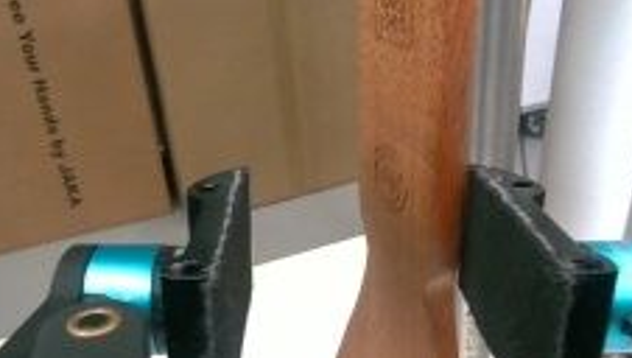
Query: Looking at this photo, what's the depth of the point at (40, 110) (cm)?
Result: 181.5 cm
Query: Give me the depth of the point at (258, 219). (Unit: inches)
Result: 80.9 in
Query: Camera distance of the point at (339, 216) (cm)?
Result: 205.7 cm
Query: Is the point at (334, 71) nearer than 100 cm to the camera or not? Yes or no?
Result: no
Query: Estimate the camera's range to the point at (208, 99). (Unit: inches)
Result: 75.3 in
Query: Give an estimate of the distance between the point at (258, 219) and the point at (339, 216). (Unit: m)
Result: 0.274 m
